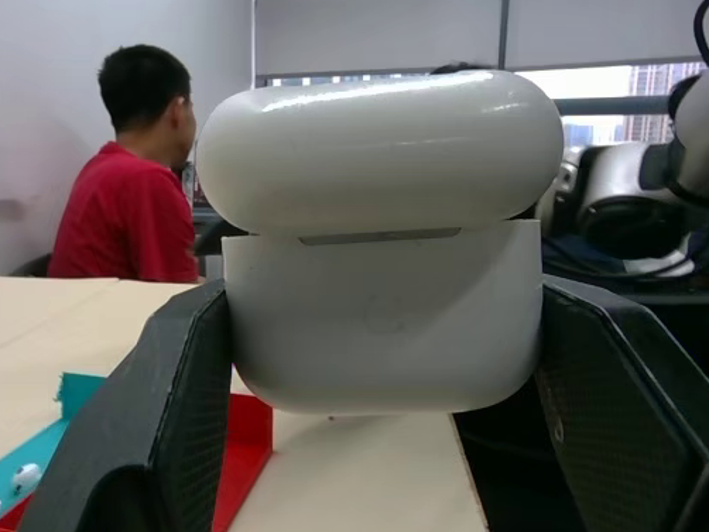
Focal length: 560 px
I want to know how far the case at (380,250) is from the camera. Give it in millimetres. 86 millimeters
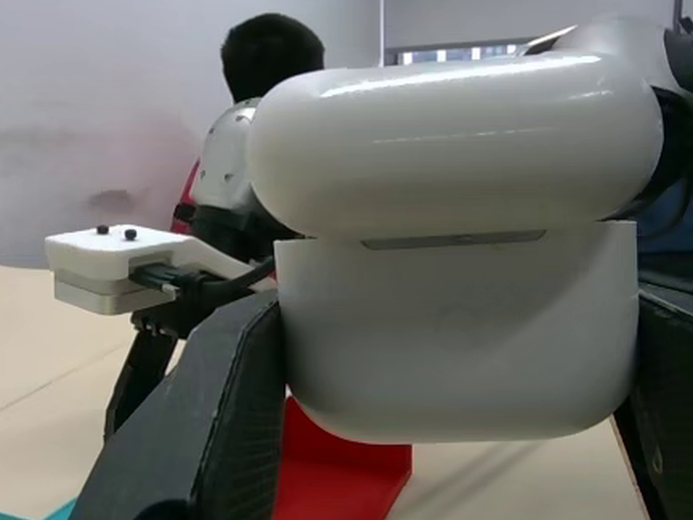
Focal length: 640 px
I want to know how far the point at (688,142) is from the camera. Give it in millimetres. 293 millimeters
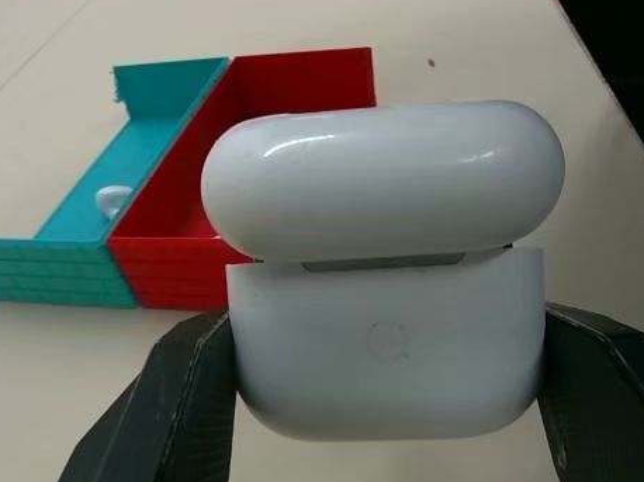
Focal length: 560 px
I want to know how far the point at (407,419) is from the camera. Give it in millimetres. 81 millimeters
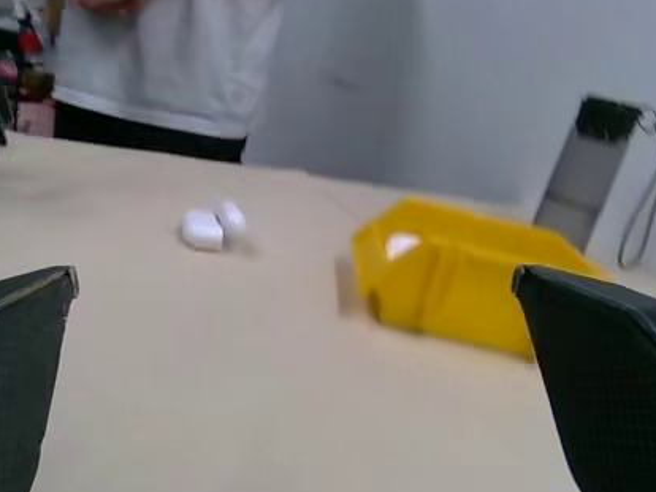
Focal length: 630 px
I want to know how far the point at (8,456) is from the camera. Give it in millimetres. 71 millimeters
